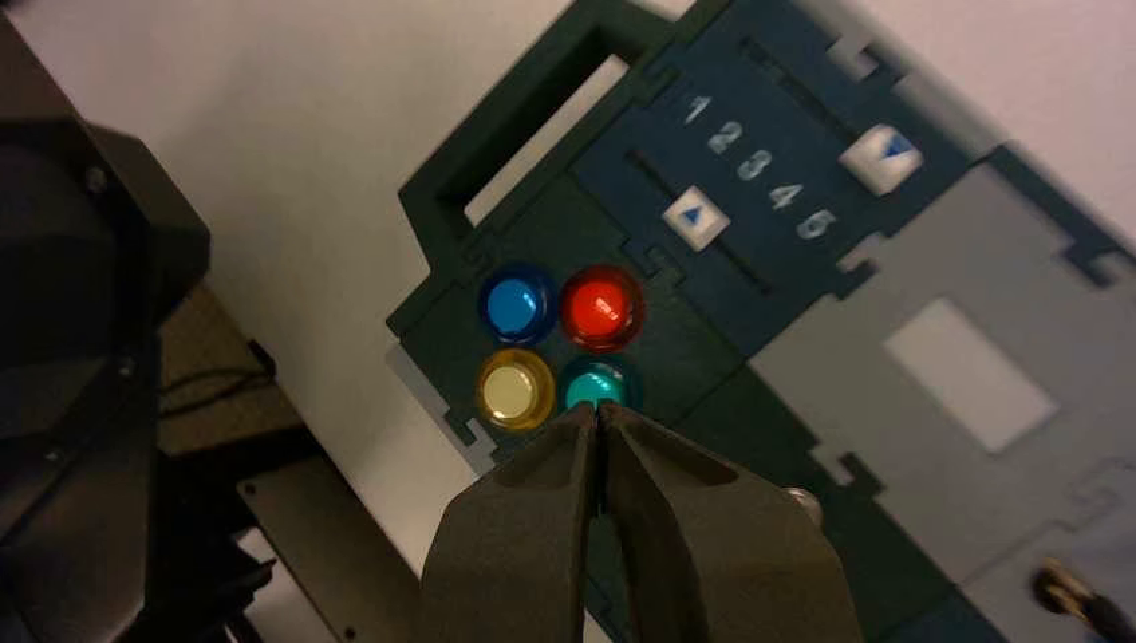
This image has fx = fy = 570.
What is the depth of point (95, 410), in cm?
26.0
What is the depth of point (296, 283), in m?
0.361
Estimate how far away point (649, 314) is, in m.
0.220
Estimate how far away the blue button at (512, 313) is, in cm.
22.8
